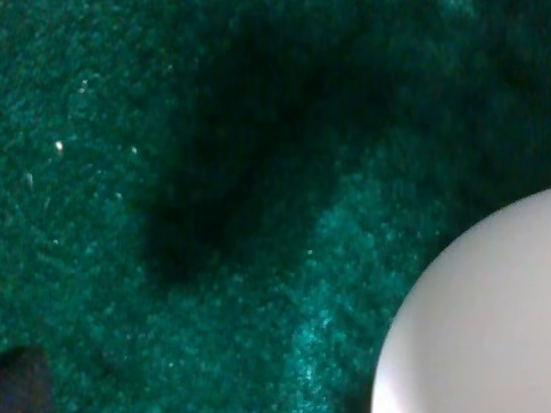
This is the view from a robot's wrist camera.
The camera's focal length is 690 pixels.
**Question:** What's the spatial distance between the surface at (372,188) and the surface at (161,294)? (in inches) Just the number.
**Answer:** 2.0

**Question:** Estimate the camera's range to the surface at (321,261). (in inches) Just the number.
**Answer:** 5.5

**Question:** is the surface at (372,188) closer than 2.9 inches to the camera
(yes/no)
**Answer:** No.

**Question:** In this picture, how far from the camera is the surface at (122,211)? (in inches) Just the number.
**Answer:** 5.6

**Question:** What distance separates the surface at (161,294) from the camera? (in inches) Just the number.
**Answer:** 5.8

